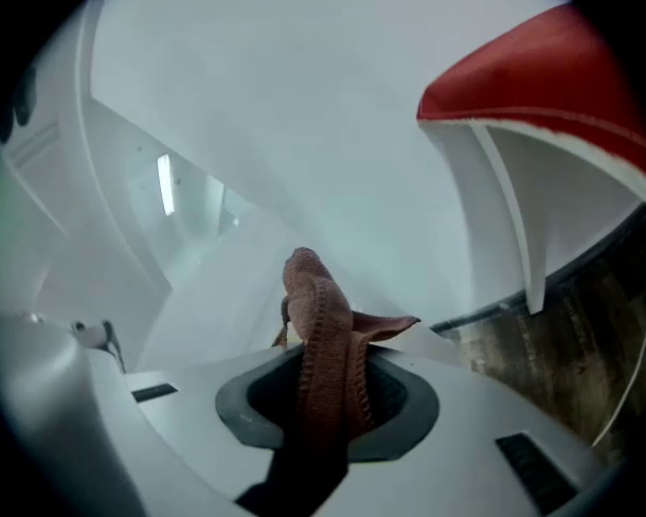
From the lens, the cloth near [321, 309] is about 8.7 cm away.
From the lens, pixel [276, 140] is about 26.6 cm away.
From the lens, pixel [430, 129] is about 18.4 cm away.
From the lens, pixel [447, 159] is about 20.5 cm away.
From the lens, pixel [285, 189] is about 33.8 cm away.
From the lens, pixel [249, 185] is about 35.3 cm away.
